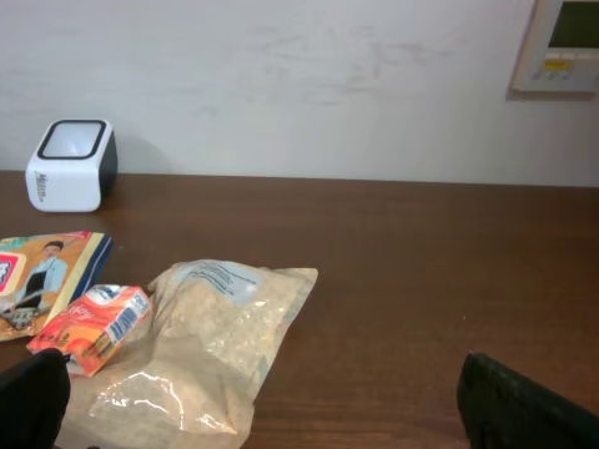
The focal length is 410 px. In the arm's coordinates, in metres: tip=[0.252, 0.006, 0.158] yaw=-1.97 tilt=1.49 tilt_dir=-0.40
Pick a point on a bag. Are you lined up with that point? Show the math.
Bag: pixel (167, 398)
Where the gripper would land if lowered vertically: below the picture
Error right in the picture ~ -0.056 m
Error up in the picture ~ 0.095 m
Picture right, in the arm's axes = (cos(yaw), sin(yaw)) = (cos(-1.97), sin(-1.97)) = (-0.389, -0.921)
Picture up, in the arm's axes = (-sin(yaw), cos(yaw)) = (0.921, -0.389)
Move = error right * picture right + error up * picture up = -0.056 * (-0.389, -0.921) + 0.095 * (0.921, -0.389) = (0.109, 0.015) m
New position = tip + move = (0.252, 0.006) + (0.109, 0.015) = (0.361, 0.021) m
Length of the move = sqrt(0.109**2 + 0.015**2) = 0.110 m
Lined up (within 0.02 m)? 0.110 >= 0.02, so no
